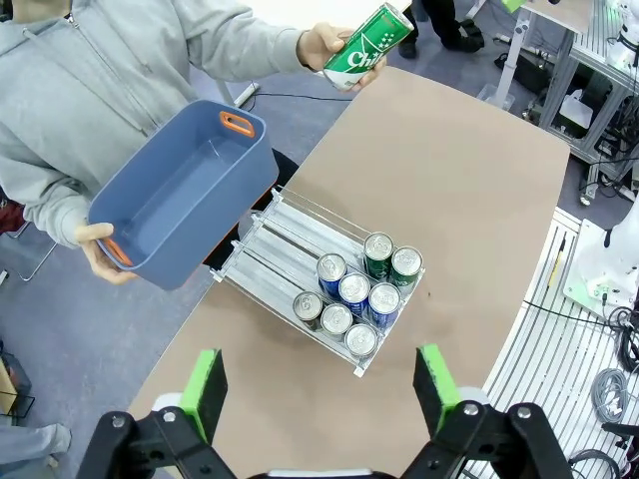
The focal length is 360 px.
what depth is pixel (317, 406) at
639 millimeters
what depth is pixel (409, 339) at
667 millimeters
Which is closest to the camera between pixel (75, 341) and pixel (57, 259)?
pixel (75, 341)
